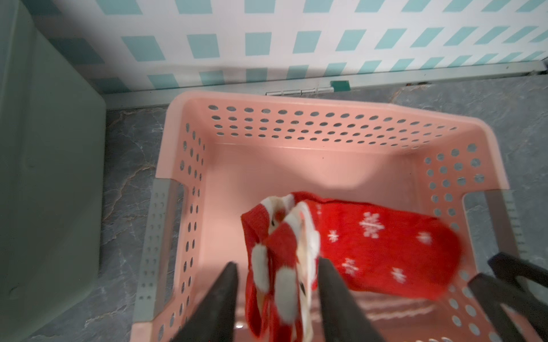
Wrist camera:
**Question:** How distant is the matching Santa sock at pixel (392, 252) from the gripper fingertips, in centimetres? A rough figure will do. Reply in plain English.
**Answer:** The distance from the fingertips to the matching Santa sock at pixel (392, 252) is 17 cm.

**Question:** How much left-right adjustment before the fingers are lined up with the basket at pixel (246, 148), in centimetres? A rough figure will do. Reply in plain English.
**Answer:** Taken left-right from the claw, the basket at pixel (246, 148) is located 3 cm to the left.

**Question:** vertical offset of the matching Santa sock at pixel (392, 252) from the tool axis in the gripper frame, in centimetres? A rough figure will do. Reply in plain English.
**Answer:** The up/down offset of the matching Santa sock at pixel (392, 252) from the tool axis, in the gripper's own frame, is 8 cm down.

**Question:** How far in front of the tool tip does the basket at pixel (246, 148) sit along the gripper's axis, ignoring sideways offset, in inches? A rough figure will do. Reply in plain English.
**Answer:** The approach-axis offset between the TCP and the basket at pixel (246, 148) is 6 in.

